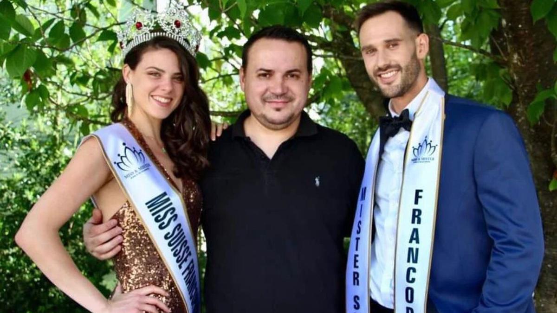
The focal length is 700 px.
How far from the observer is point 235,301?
2.50 m

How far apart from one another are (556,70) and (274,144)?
4.76 ft

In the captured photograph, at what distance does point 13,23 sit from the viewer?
2.31 metres

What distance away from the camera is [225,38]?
4.45 m

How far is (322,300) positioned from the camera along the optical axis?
2.53 m

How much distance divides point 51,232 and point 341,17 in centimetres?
203

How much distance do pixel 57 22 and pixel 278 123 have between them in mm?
1190

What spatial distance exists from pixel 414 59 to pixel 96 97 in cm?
213

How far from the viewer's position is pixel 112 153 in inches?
95.0

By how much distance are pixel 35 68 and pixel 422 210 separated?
1649 mm

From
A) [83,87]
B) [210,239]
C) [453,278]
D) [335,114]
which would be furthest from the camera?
[335,114]

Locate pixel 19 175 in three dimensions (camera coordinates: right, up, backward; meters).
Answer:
(-2.24, -0.16, -6.02)

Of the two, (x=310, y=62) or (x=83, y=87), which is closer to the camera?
(x=310, y=62)

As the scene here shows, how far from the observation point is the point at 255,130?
8.88 feet

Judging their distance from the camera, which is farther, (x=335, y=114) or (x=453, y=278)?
(x=335, y=114)

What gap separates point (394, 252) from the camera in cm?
234

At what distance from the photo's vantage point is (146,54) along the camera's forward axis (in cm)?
254

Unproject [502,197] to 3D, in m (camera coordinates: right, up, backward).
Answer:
(0.66, -0.12, -2.04)

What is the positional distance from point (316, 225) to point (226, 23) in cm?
180

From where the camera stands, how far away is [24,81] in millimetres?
3312

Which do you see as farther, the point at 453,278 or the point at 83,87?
the point at 83,87

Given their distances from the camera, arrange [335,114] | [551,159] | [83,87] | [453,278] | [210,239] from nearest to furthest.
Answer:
[453,278] → [210,239] → [551,159] → [83,87] → [335,114]

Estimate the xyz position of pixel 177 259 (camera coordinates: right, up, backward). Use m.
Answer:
(-0.37, -0.38, -2.54)
